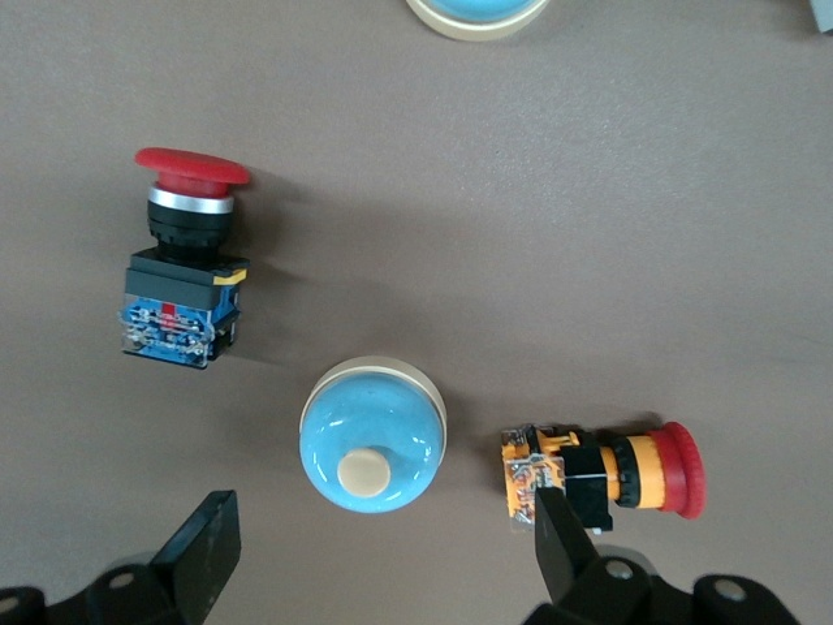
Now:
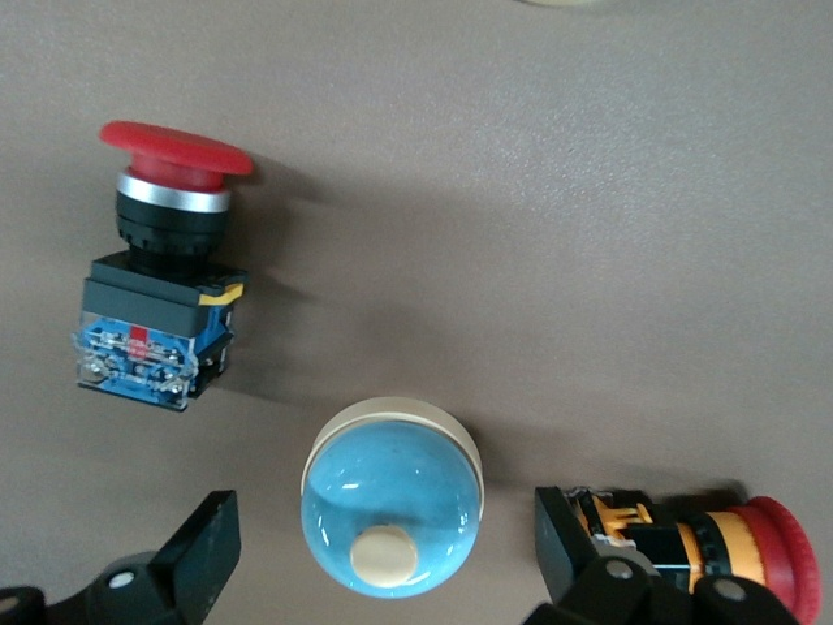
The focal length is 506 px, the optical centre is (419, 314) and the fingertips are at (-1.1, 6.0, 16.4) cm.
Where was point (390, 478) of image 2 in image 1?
[369, 415]
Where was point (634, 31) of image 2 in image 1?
[540, 58]
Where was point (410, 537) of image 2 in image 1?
[385, 458]
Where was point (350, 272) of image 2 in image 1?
[331, 258]
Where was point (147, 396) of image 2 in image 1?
[176, 358]
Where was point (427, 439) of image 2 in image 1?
[398, 386]
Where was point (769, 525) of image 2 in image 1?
[670, 441]
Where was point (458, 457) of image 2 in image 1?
[424, 400]
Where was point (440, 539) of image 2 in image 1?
[409, 464]
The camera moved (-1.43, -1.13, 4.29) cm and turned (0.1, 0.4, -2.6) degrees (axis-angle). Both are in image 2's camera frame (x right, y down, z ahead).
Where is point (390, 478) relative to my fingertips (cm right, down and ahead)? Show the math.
Match in image 1: (369, 415)
Lens distortion: small
Without the rotation = (369, 415) rotated by (-0.1, -0.4, 2.6) degrees = (361, 414)
Disparity in y = 414 - 478 = -64 px
Pixels from centre = 414 - 314 = 100 px
Depth = (focal length * move down - pixels from centre * move ahead) / disparity = (506 * (-1.13) - 100 * 4.29) / (-64) = (-571.78 - 429) / (-64) = -1000.78 / (-64) = 15.6 cm
Right of the camera = (x - centre x) * depth / focal length = (390 - 419) * 15.6 / 506 = -0.9 cm
Down from the camera = (y - centre y) * depth / focal length = (478 - 314) * 15.6 / 506 = 5.1 cm
From the fingertips = (right, down, depth) - fingertips = (-0.9, 5.1, 15.6) - (-1.1, 6.0, 16.4) = (0.2, -0.9, -0.8) cm
Is that point where the fingertips would close? yes
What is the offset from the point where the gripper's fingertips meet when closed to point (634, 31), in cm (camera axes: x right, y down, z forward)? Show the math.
Match in image 1: (540, 58)
Lens distortion: small
Without the rotation = (540, 58) rotated by (-0.1, -0.4, 2.6) degrees = (548, 65)
Disparity in x = 548 - 634 = -86 px
Pixels from centre = 548 - 419 = 129 px
Depth = (focal length * move right - pixels from centre * move ahead) / disparity = (506 * (-1.43) - 129 * 4.29) / (-86) = (-723.58 - 553.41) / (-86) = -1276.99 / (-86) = 14.8 cm
Right of the camera = (x - centre x) * depth / focal length = (634 - 419) * 14.8 / 506 = 6.3 cm
Down from the camera = (y - centre y) * depth / focal length = (31 - 314) * 14.8 / 506 = -8.3 cm
From the fingertips = (right, down, depth) - fingertips = (6.3, -8.3, 14.8) - (-1.1, 6.0, 16.4) = (7.4, -14.3, -1.6) cm
Is that point where the fingertips would close? no
